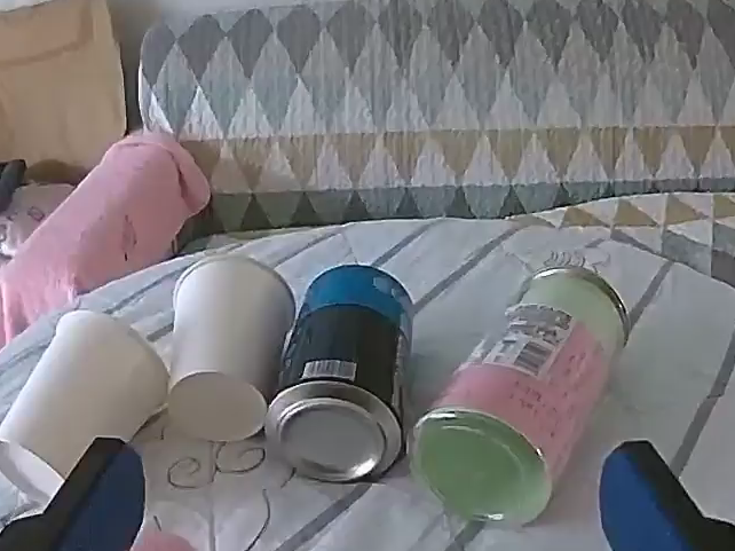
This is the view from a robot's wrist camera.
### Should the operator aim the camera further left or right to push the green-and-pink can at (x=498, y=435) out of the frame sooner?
left

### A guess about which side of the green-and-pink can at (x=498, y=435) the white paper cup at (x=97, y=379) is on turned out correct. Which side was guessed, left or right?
left

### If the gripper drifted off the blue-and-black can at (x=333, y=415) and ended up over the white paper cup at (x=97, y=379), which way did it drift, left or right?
left

